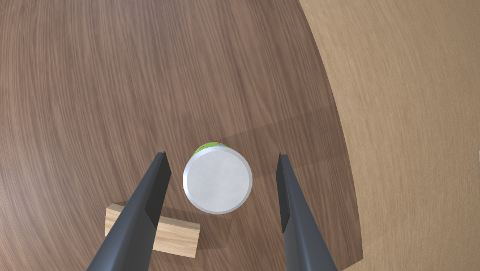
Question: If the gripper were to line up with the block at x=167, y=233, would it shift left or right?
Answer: Confirmed: left.

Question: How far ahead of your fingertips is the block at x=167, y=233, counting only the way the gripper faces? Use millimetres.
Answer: Estimated 54 millimetres.

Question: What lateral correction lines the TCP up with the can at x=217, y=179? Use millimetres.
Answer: 12 millimetres to the left, roughly.

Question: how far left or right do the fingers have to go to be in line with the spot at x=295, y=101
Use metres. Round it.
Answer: For the spot at x=295, y=101: 0.09 metres to the right.

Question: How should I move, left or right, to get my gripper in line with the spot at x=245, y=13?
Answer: I'm going with right.

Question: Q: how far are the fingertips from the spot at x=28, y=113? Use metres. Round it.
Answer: Estimated at 0.40 metres.

